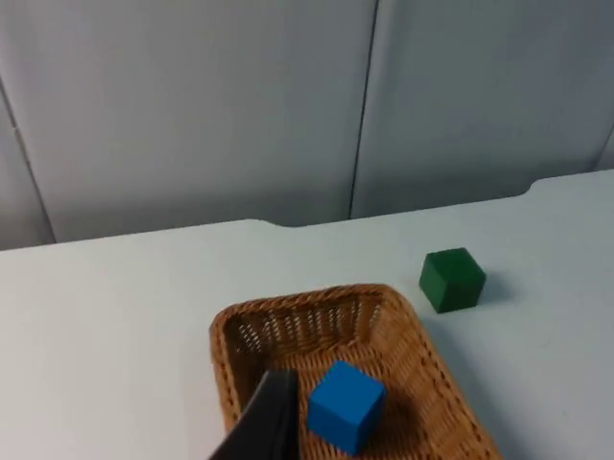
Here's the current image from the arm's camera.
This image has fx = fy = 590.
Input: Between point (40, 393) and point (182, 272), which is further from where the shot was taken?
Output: point (182, 272)
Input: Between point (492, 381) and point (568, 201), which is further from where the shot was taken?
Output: point (568, 201)
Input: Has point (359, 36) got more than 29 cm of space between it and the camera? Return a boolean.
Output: true
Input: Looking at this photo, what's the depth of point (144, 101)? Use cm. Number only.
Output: 68.9
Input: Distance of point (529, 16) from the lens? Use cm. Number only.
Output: 73.0
